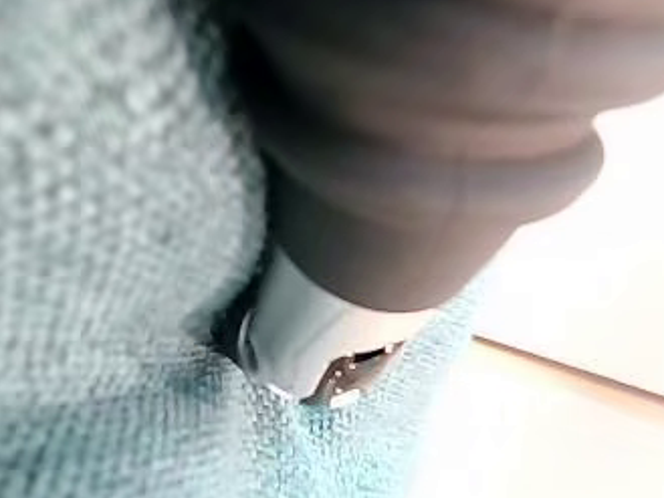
### From where this photo was taken, how far away is the surface at (483, 134), in millimetres? Leave out the unit.
68

### The surface at (204, 172) — depth, in millimetres? Leave out the unit.
73

### Please report the distance between the lens and the surface at (445, 162). (Unit: millimetres) Leave out the unit.
71

